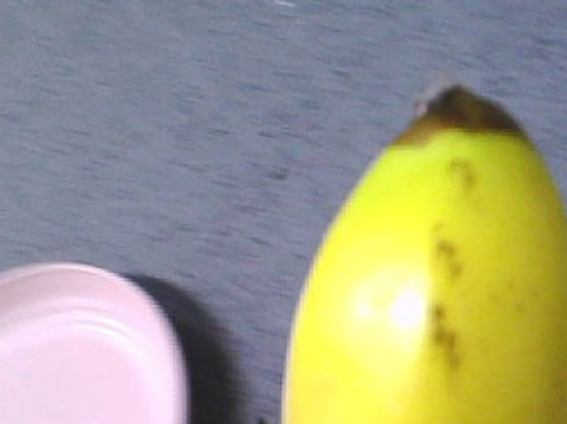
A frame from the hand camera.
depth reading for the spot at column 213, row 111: 0.445 m.
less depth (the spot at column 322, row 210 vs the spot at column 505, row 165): The spot at column 505, row 165.
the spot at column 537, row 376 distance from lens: 0.081 m.
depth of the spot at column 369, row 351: 0.082 m.
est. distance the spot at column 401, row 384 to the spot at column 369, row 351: 0.005 m.
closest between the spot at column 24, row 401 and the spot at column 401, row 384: The spot at column 401, row 384.
